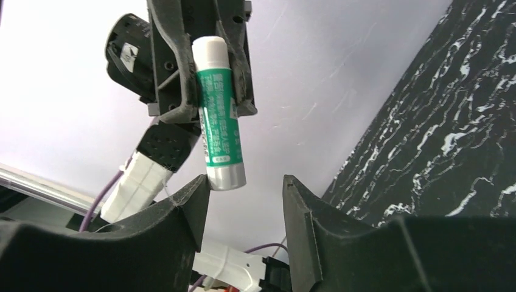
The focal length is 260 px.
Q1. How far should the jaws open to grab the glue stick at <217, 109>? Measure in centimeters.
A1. 1.8 centimeters

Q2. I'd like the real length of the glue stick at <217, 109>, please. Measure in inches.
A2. 2.9 inches

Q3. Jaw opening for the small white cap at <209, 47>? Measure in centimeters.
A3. 1.6 centimeters

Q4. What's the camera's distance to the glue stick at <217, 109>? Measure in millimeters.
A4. 126 millimeters

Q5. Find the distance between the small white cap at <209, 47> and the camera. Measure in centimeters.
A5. 12.5 centimeters

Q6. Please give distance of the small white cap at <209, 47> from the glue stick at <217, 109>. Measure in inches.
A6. 1.2 inches

